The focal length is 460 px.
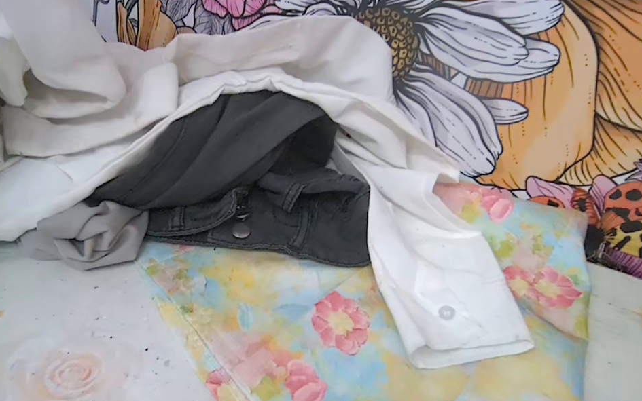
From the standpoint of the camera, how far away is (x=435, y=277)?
368mm

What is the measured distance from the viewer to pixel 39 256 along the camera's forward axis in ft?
1.203

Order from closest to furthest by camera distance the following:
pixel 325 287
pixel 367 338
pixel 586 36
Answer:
1. pixel 367 338
2. pixel 325 287
3. pixel 586 36

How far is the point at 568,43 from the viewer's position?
1.352 feet

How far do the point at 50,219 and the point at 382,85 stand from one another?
1.041 feet

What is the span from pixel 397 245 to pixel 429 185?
0.068 meters

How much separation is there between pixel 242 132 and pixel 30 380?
237 millimetres

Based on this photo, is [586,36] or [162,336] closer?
[162,336]

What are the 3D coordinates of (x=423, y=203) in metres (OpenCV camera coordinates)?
(0.088, 0.005, 0.410)

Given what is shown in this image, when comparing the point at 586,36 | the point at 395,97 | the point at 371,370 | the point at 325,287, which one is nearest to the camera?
the point at 371,370

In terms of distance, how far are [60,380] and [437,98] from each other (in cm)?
40.3

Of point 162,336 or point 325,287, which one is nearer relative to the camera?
point 162,336

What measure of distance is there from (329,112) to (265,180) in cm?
8.0

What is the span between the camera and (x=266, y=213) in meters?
0.424

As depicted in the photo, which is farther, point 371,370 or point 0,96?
point 0,96

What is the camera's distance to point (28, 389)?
27.6 centimetres

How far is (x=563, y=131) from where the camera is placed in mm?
443

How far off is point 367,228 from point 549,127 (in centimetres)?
19.9

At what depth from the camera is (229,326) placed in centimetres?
33.5

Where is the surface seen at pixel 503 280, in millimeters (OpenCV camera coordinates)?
(139, 60, 361)

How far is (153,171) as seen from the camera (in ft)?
1.200

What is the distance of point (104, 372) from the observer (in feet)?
0.962

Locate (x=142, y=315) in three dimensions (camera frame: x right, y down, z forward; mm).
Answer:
(-139, 84, 336)
